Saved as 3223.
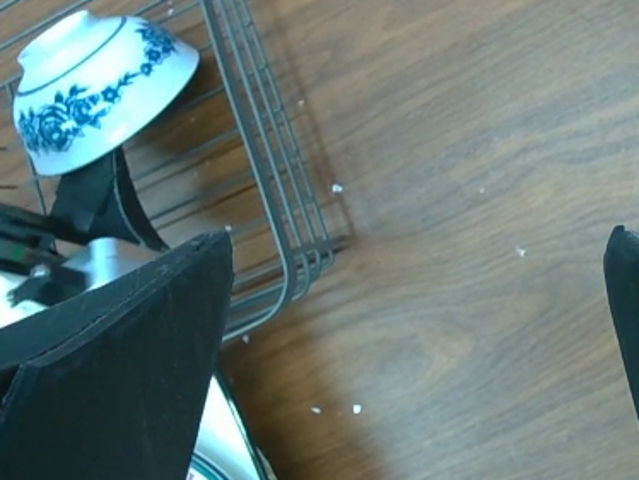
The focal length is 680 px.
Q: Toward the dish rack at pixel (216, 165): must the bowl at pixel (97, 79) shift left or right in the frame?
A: right
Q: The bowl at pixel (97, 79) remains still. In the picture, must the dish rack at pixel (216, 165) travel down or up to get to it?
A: up
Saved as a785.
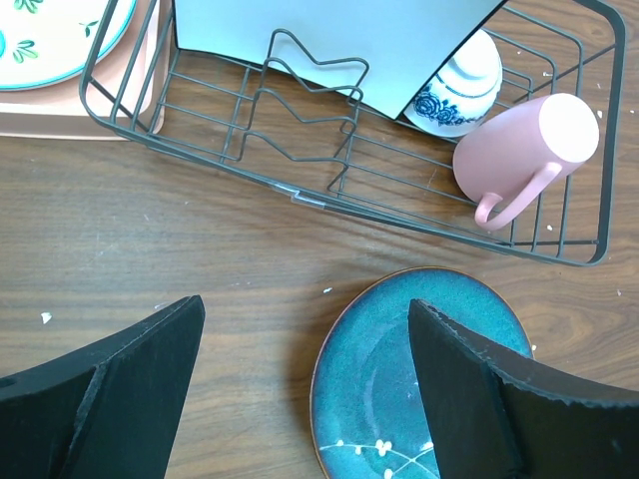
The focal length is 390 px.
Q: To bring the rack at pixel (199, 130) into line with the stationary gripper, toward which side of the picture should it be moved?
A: right
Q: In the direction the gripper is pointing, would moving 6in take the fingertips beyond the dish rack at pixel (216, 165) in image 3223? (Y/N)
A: N
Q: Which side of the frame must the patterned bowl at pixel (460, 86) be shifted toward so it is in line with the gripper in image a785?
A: left
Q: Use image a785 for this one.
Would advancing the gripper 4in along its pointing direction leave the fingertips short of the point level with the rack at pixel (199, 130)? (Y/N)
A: Y
